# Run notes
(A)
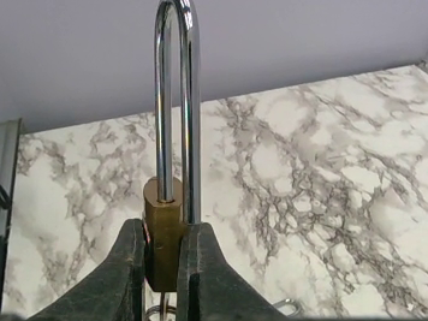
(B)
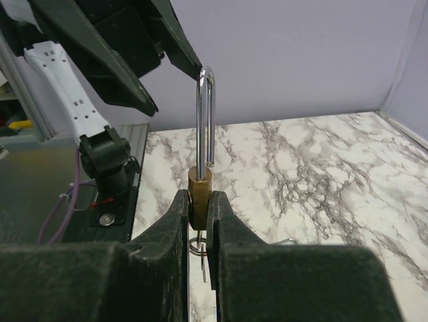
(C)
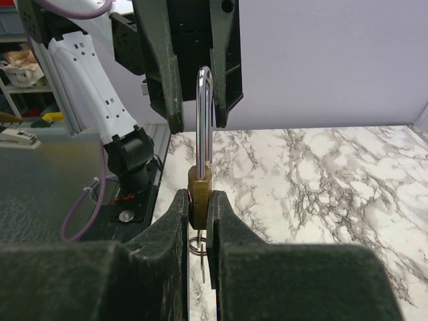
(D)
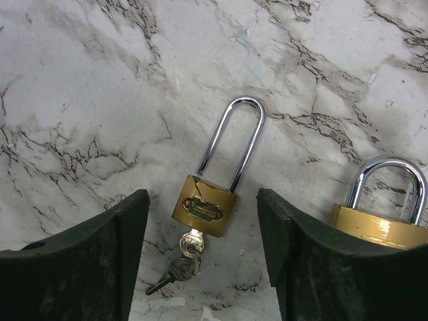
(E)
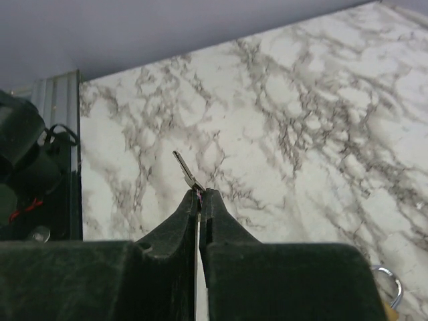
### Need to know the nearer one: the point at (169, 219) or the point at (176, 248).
point at (176, 248)

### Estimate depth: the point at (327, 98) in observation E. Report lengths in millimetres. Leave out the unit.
437

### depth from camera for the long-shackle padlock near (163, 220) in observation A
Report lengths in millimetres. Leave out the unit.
126

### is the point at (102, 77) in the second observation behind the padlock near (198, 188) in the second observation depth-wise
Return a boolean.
true

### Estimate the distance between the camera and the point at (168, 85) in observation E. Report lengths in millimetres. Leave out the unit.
502

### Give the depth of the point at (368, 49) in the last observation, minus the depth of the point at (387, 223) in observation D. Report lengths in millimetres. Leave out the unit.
375

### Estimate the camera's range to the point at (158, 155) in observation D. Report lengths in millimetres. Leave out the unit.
157

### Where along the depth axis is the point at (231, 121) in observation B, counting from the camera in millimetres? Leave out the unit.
833

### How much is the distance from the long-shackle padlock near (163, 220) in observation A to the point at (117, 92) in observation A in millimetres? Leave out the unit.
698

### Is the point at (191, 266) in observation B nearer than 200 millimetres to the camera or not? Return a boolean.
false

